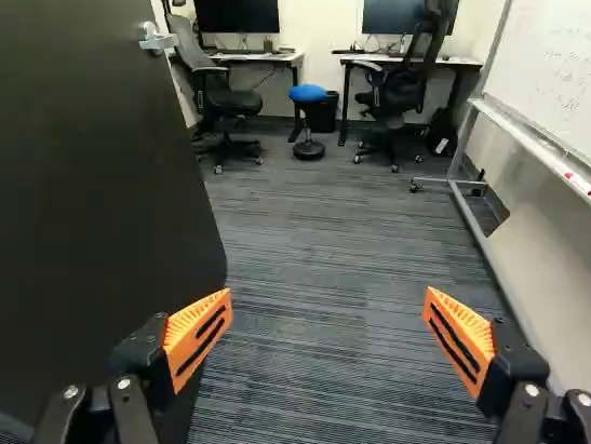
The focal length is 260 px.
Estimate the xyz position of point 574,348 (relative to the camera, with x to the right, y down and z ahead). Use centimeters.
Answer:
(97.8, 44.3, 77.1)

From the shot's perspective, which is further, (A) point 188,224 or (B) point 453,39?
(B) point 453,39

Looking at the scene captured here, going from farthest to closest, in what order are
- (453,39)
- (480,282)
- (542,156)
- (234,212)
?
(453,39), (234,212), (480,282), (542,156)

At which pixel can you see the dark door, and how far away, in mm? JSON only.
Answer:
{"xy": [72, 180], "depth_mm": 456}

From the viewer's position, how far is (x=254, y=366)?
99.8cm

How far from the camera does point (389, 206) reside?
1.81m

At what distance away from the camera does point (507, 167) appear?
1.60m

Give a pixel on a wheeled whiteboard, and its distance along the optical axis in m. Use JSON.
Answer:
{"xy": [582, 64], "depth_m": 0.775}

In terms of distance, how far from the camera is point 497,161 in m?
1.73

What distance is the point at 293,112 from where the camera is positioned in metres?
3.26

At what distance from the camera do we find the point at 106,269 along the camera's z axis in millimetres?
520

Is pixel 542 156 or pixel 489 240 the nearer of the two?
pixel 542 156

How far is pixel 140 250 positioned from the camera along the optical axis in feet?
2.10

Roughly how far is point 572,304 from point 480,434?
57.5 cm

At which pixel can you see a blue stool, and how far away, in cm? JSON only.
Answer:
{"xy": [307, 92], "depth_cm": 213.7}

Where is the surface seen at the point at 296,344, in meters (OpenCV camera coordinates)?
(0.005, 0.512, 1.057)

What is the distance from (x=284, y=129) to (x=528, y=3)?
2414 mm

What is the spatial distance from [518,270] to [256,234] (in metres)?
1.41

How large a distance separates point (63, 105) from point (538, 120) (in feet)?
4.83

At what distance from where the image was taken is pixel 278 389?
92.5cm
